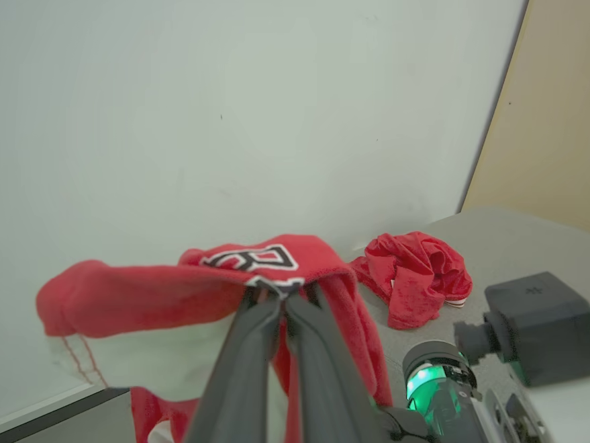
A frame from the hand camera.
Q: From this vantage point, how far off is pixel x=544, y=129? Round it. Tell me briefly.
A: 55 inches.
Q: What's the spatial distance between pixel x=544, y=129 and pixel x=352, y=377? Round it. Tell me briefly.
A: Around 68 inches.
Q: I'd like to know how much farther pixel x=401, y=167 is than pixel x=131, y=140 from where the camera is. Round it. Tell me briefly.
A: Close to 25 inches.
Q: Depth to pixel x=352, y=217, please. Round it. Tell me briefly.
A: Somewhere near 43 inches.
